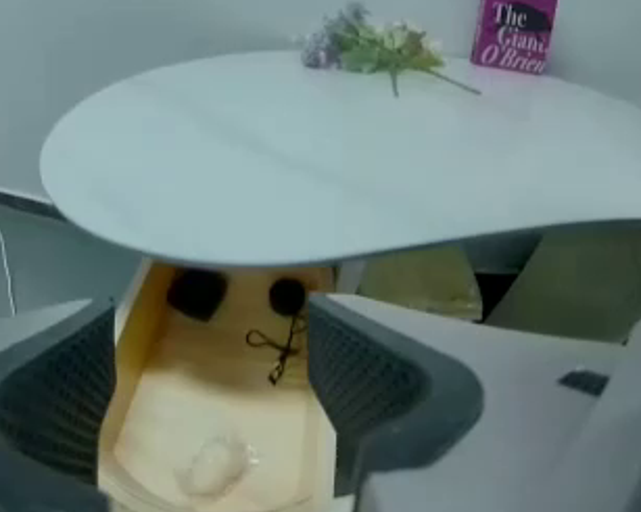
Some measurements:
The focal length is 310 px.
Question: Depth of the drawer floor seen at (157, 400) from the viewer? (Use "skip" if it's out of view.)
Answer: 33.4 centimetres

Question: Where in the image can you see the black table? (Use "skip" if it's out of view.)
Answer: skip

